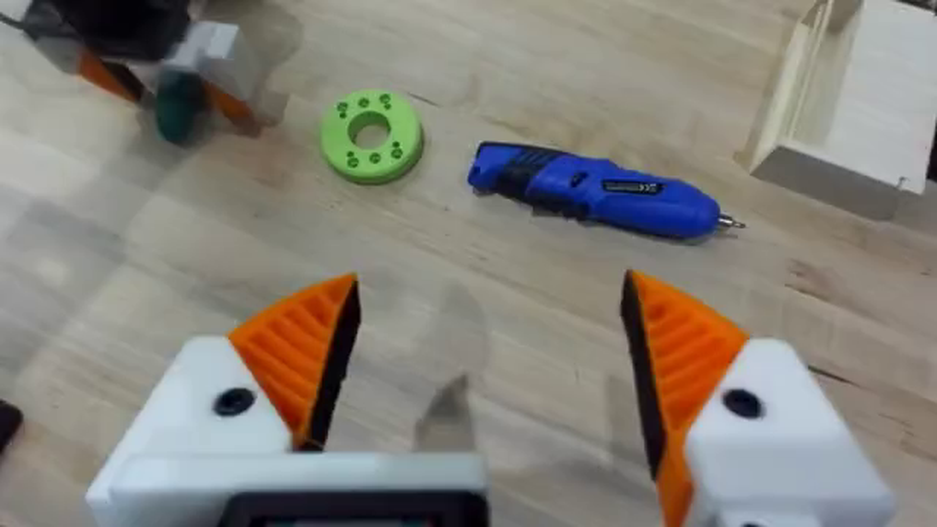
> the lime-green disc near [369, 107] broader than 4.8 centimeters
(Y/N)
Y
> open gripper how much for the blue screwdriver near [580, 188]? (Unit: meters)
0.048 meters
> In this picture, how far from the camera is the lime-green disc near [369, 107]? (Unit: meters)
0.478 meters
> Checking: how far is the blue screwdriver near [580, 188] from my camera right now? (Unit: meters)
0.429 meters
